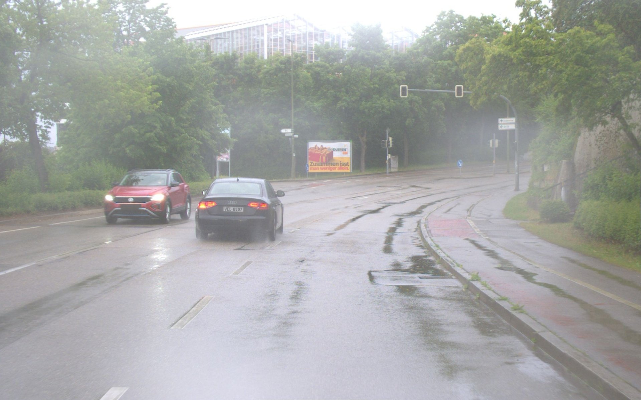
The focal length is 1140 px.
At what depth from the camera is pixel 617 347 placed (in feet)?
30.9

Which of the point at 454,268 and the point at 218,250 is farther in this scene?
the point at 218,250

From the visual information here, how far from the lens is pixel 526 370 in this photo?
904 centimetres

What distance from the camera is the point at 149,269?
1726cm

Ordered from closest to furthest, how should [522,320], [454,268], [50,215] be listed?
[522,320] → [454,268] → [50,215]

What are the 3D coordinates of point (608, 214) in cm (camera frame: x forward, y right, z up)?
(2434, 618, -39)

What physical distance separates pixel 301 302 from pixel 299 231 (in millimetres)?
15124

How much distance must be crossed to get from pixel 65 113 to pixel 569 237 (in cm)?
1792

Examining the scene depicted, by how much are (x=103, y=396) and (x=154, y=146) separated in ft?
135

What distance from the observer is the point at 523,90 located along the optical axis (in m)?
22.0

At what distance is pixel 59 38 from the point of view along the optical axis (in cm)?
3751

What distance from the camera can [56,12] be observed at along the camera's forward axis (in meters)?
37.9

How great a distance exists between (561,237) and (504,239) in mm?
1480

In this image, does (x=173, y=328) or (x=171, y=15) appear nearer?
(x=173, y=328)

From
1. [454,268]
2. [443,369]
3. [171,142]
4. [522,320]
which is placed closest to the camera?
[443,369]

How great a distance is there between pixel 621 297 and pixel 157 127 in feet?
121

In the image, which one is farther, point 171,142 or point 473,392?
point 171,142

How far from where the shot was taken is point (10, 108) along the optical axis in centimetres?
3320

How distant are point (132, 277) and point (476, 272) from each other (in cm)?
493

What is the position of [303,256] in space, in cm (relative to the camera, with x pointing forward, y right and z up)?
(2053, -27, -109)

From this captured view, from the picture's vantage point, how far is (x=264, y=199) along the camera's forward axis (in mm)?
24257

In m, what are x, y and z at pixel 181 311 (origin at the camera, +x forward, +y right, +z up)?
(12.08, -1.44, -1.22)

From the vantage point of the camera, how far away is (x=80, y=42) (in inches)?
1452
